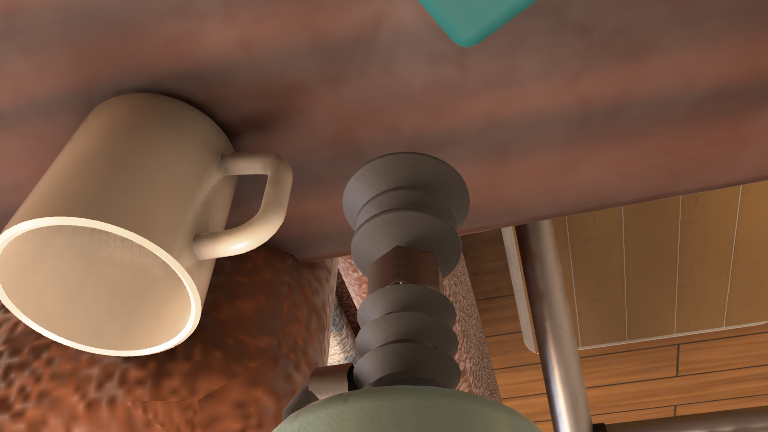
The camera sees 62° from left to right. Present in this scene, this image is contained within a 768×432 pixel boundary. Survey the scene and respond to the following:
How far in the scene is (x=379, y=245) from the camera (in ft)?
0.363

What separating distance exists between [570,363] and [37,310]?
0.710 meters

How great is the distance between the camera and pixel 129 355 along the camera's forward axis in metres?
0.284

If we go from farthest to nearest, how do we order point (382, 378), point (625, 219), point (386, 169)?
1. point (625, 219)
2. point (386, 169)
3. point (382, 378)

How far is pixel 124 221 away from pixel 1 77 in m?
0.126

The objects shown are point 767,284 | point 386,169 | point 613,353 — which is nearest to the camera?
point 386,169

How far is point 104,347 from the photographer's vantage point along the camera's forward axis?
28.4 centimetres

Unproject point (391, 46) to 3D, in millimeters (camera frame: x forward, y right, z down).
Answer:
(287, 3, -77)

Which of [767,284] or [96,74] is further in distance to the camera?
[767,284]

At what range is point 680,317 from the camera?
50.73 inches

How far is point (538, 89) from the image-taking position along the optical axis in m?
0.300

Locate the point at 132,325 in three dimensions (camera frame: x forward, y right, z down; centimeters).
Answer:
(29.4, -11.7, 5.1)

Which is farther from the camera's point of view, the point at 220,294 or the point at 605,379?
the point at 605,379

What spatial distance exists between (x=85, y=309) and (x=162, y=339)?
0.042m

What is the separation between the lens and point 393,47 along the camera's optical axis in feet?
0.942

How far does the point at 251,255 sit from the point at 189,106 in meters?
0.094

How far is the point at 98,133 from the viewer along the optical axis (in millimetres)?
275

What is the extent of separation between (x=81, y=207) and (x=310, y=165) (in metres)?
0.124

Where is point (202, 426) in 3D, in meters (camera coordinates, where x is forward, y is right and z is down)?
(0.292, -0.083, 0.097)

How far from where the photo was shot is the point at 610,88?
11.75 inches

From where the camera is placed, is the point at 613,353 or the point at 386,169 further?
the point at 613,353

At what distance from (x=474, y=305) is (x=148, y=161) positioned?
670mm

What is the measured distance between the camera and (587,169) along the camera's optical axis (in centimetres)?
33.0
